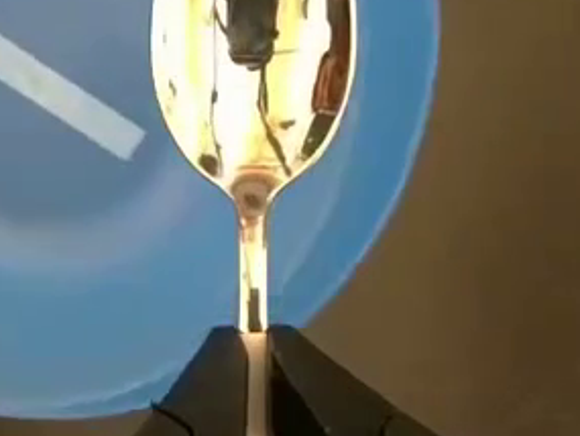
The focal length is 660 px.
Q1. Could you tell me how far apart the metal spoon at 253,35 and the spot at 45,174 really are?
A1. Measured point to point, the metal spoon at 253,35 and the spot at 45,174 are 132 mm apart.

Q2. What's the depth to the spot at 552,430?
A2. Measured from the camera, the spot at 552,430 is 289 mm away.

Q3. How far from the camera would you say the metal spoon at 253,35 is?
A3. The metal spoon at 253,35 lies at roughly 107 mm from the camera.

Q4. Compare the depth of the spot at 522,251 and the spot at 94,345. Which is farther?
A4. In terms of distance to the camera, between the spot at 522,251 and the spot at 94,345 the larger belongs to the spot at 522,251.

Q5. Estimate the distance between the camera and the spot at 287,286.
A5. The spot at 287,286 appears at a camera distance of 232 mm.

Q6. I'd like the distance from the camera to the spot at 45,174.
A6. Relative to the camera, the spot at 45,174 sits at a depth of 214 mm.

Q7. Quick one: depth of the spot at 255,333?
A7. The camera depth at the spot at 255,333 is 101 mm.

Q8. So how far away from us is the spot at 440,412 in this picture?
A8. The depth of the spot at 440,412 is 276 mm.

